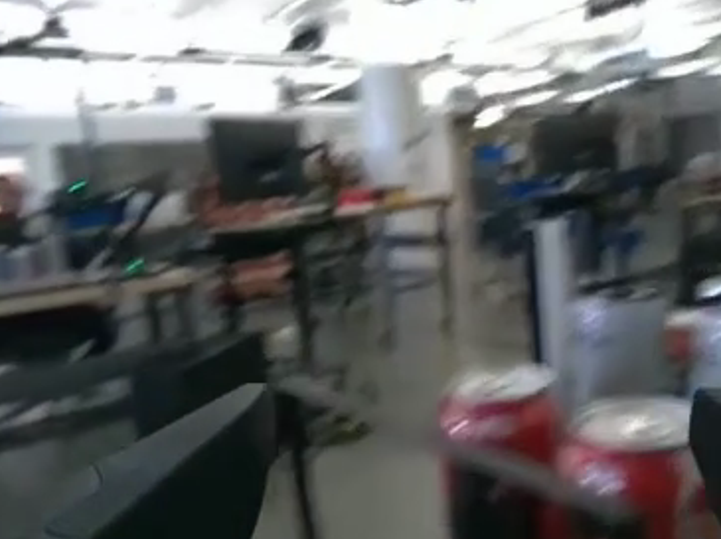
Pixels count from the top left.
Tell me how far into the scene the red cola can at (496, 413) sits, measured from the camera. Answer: 12.0 inches
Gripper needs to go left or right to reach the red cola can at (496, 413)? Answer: Right
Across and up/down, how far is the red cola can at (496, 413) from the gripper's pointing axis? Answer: 0.9 inches right; 3.9 inches down
